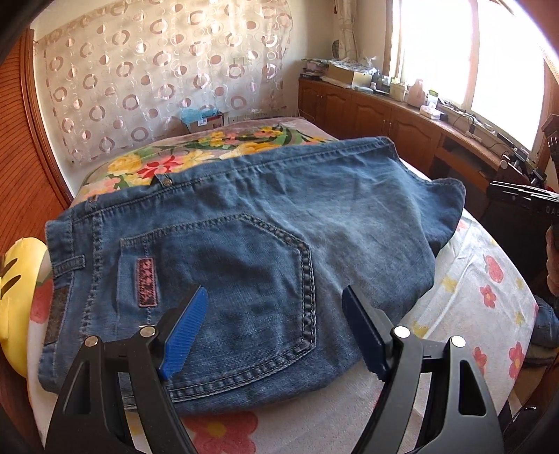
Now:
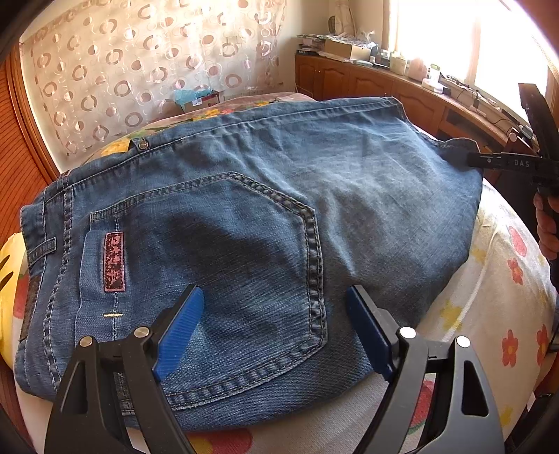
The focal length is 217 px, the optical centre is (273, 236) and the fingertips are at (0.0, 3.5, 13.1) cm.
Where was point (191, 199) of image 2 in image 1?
[212, 236]
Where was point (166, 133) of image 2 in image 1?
[186, 173]
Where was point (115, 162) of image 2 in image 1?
[141, 195]
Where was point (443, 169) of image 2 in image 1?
[423, 205]
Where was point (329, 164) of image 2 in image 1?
[323, 209]
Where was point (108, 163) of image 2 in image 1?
[135, 195]
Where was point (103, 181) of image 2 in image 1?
[130, 211]
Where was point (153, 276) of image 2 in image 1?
[181, 296]
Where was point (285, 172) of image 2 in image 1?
[287, 212]
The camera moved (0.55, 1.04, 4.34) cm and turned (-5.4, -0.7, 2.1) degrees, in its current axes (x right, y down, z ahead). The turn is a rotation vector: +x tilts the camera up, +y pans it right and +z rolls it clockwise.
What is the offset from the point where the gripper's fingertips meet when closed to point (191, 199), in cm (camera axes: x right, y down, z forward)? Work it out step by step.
Same point in image 1: (212, 236)
Lens distortion: too large to triangulate
Depth by eye: about 14.6 cm
Right of the camera: about -5.9 cm
Down from the camera: about -2.6 cm
Offset = (right, down, depth) - fingertips = (-5.9, -2.6, 14.6) - (0.0, 3.5, 13.1) = (-5.9, -6.1, 1.5) cm
Between the fingers? no
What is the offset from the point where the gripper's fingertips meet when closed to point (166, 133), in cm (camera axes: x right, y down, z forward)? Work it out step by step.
Same point in image 1: (186, 173)
Lens distortion: too large to triangulate
Depth by eye: about 17.8 cm
Right of the camera: about -10.6 cm
Down from the camera: about -10.1 cm
Offset = (right, down, depth) - fingertips = (-10.6, -10.1, 17.8) - (0.0, 3.5, 13.1) = (-10.6, -13.6, 4.7) cm
Between the fingers? no
